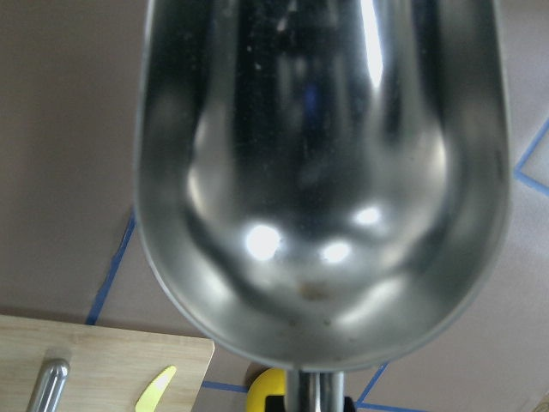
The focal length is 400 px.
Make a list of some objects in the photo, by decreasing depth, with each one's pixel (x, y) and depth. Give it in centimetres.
yellow ball: [271, 381], 49.1 cm
yellow-green plastic knife: [148, 400], 45.7 cm
wooden cutting board: [111, 369], 43.1 cm
silver metal handle: [51, 378], 39.4 cm
silver metal handle: [305, 391], 12.1 cm

